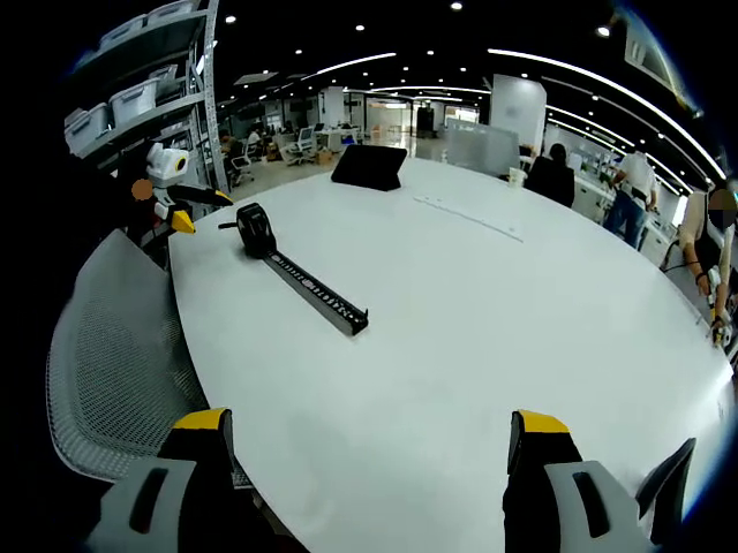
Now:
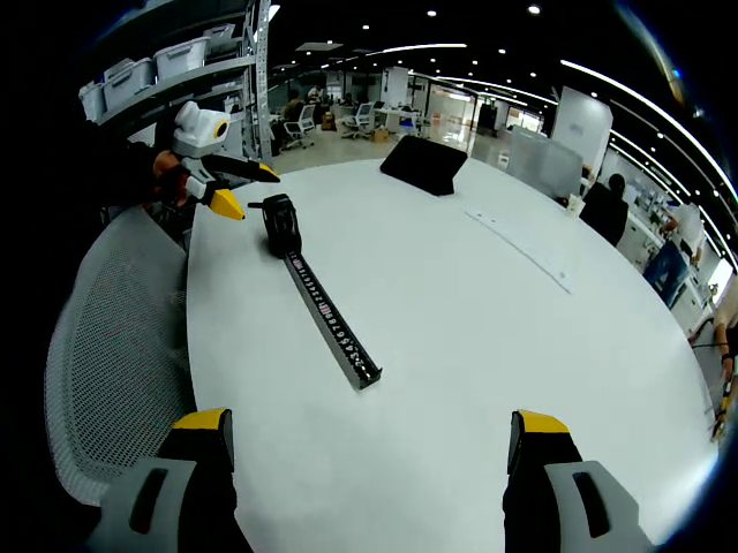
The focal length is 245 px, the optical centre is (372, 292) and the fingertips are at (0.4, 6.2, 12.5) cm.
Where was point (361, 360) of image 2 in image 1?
[348, 311]
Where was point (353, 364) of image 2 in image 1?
[342, 315]
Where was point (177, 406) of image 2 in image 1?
[183, 388]
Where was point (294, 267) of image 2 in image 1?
[273, 261]
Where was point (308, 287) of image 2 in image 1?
[289, 271]
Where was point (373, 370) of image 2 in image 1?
[360, 316]
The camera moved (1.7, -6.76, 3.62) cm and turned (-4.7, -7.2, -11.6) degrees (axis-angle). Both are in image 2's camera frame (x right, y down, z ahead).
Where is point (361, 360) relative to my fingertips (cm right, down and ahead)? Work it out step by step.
In image 1: (348, 311)
Lens distortion: small
With the camera's turn undone = (348, 311) rotated by (4.7, 7.2, 11.6) degrees = (377, 289)
Parallax in y = 289 - 360 = -71 px
Pixels from centre = 289 - 292 = -3 px
Depth = (focal length × move down - pixels from centre × move ahead) / parallax = (245 × (-6.76) - (-3) × 3.62) / (-71) = (-1656.2 - (-10.86)) / (-71) = -1645.34 / (-71) = 23.2 cm
Right of the camera ≈ -1.0 cm
Down from the camera ≈ 6.6 cm
Offset = (right, down, depth) - fingertips = (-1.0, 6.6, 23.2) - (0.4, 6.2, 12.5) = (-1.4, 0.4, 10.7) cm
Is that point where the fingertips would close? no
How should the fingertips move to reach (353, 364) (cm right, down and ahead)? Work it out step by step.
In image 1: (342, 315)
Lens distortion: small
With the camera's turn undone = (342, 315) rotated by (4.7, 7.2, 11.6) degrees = (371, 292)
Parallax in y = 292 - 364 = -72 px
Pixels from centre = 292 - 292 = 0 px
Depth = (focal length × move down - pixels from centre × move ahead) / parallax = (245 × (-6.76) - 0 × 3.62) / (-72) = (-1656.2 - 0) / (-72) = -1656.2 / (-72) = 23.0 cm
Right of the camera ≈ -1.8 cm
Down from the camera ≈ 7.0 cm
Offset = (right, down, depth) - fingertips = (-1.8, 7.0, 23.0) - (0.4, 6.2, 12.5) = (-2.2, 0.8, 10.5) cm
Is that point where the fingertips would close? no
